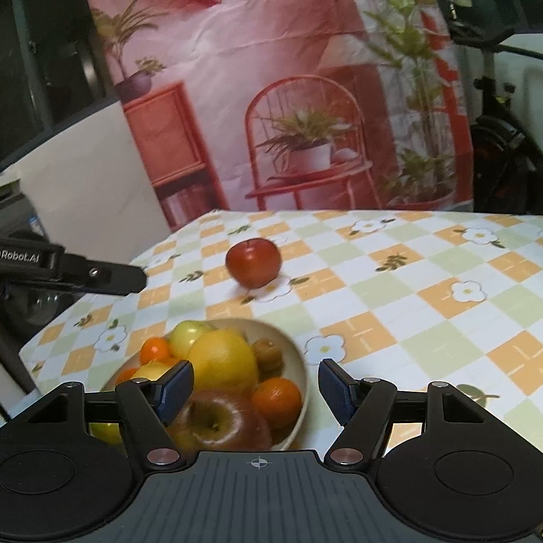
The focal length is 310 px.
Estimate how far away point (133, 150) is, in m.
1.133
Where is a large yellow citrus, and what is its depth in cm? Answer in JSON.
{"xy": [224, 361], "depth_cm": 22.5}
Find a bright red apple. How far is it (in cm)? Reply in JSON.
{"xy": [254, 262], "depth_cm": 37.1}
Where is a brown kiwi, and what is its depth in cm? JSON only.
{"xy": [268, 355], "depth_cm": 25.3}
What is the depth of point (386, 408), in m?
0.079
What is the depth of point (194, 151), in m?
0.906
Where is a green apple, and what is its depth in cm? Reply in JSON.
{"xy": [186, 333], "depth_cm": 28.0}
